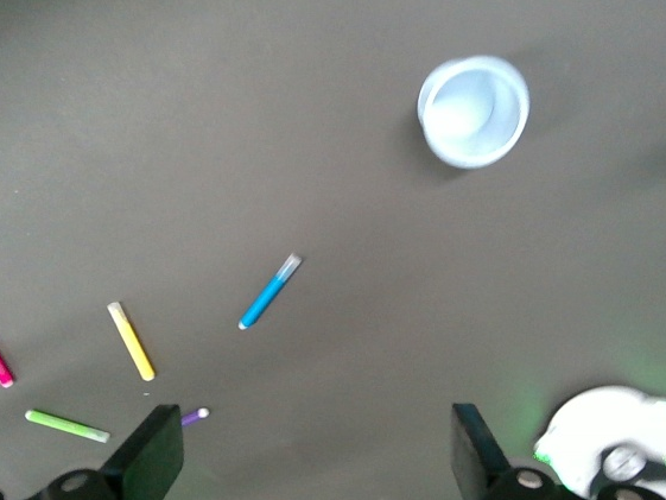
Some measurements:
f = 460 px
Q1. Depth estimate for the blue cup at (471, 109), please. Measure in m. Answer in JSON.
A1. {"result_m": 0.489}

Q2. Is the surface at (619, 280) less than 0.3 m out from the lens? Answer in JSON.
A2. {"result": false}

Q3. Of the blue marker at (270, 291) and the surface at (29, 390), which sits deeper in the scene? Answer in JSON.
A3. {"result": "surface at (29, 390)"}

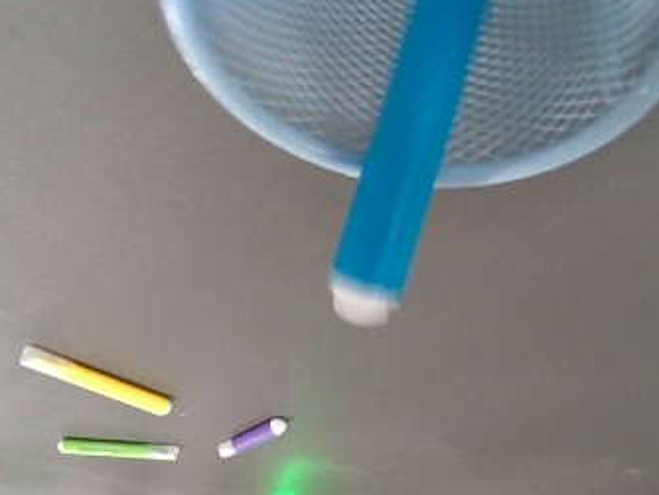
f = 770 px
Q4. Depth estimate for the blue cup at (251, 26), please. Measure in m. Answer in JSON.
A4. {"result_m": 0.155}

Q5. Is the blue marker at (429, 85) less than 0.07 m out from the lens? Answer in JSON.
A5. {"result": false}

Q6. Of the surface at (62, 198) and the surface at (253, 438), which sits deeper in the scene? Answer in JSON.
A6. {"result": "surface at (253, 438)"}

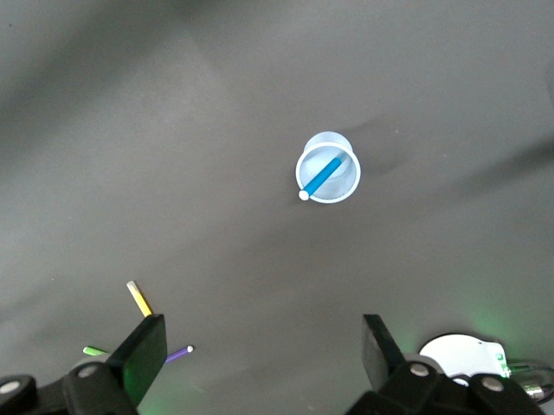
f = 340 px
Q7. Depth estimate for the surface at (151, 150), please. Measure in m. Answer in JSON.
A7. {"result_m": 0.608}

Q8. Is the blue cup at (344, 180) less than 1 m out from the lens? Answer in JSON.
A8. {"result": true}

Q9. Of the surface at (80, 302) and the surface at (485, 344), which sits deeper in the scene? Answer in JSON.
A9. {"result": "surface at (80, 302)"}

